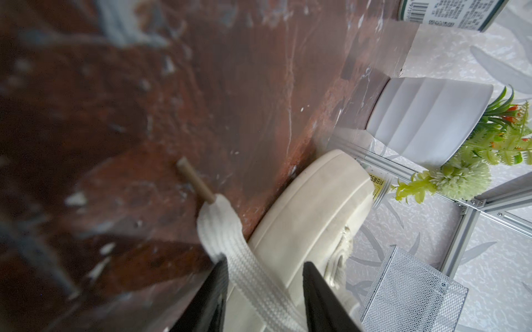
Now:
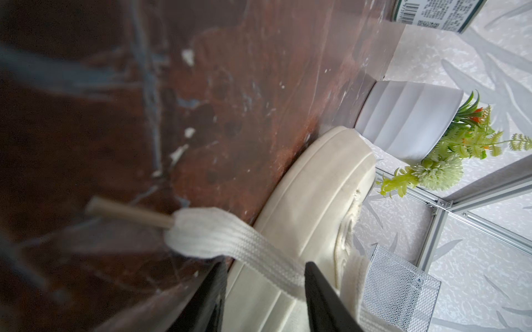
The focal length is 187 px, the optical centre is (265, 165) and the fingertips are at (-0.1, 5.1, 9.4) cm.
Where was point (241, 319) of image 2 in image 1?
out of view
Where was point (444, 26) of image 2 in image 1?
[460, 25]
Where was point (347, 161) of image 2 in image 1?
[335, 197]
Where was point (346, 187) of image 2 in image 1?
[332, 227]
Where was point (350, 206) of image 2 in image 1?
[339, 244]
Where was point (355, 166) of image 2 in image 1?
[343, 202]
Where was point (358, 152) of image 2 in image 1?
[349, 183]
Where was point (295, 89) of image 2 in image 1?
[258, 144]
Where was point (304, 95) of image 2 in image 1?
[274, 142]
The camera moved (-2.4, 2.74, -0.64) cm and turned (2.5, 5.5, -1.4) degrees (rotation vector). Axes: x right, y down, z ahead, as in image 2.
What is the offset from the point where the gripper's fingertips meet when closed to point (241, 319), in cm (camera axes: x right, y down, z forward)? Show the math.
Match in image 1: out of view, so can't triangulate
Depth by eye ≈ 10.1 cm
Right of the camera ≈ -1.3 cm
Down from the camera ≈ 7.8 cm
From the fingertips = (right, down, depth) - fingertips = (-1.3, 7.8, 10.1) - (-0.1, 5.1, 9.4) = (-1.2, 2.7, 0.7) cm
Between the fingers? no
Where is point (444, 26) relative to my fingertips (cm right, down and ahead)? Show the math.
Match in image 1: (460, 25)
Lens distortion: small
With the camera's turn undone = (460, 25) rotated by (-2.5, -5.5, 1.4) degrees = (424, 53)
Shift in y = 53 - 26 = 27 px
Pixels from centre = 53 - 165 = -112 px
Depth = (focal length × move down - pixels from centre × move ahead) / shift = (187 × 2.74 - (-112) × (-0.64)) / 27 = (512.38 - 71.68) / 27 = 440.7 / 27 = 16.3 cm
Right of the camera ≈ 15.6 cm
Down from the camera ≈ -11.3 cm
From the fingertips = (right, down, depth) - fingertips = (15.6, -11.3, 16.3) - (-0.1, 5.1, 9.4) = (15.7, -16.4, 6.9) cm
Between the fingers? no
